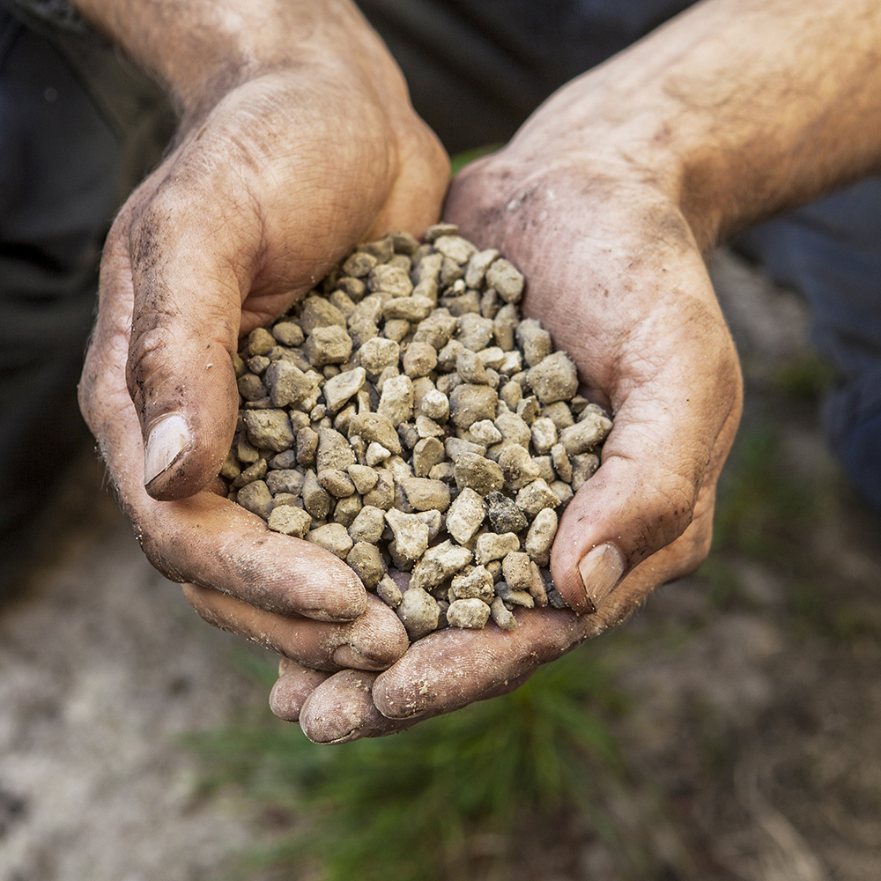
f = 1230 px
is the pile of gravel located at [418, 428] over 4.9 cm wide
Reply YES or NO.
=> YES.
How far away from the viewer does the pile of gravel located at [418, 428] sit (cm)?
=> 34.6 cm.
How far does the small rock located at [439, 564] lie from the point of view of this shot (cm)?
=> 32.2 cm.
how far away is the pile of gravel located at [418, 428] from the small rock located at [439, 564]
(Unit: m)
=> 0.043 m.
